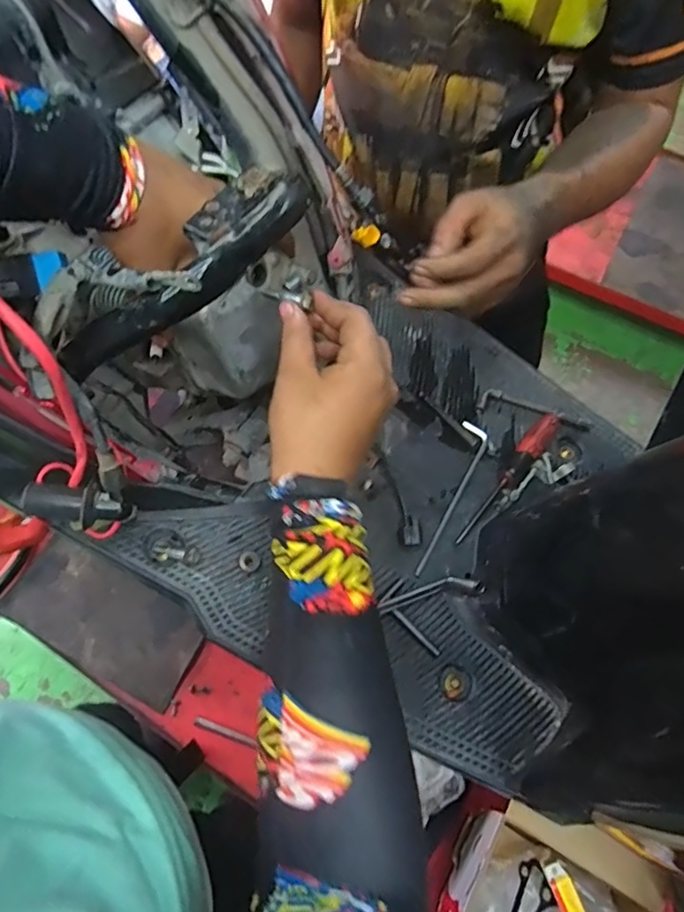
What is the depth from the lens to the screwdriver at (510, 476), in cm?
52.5
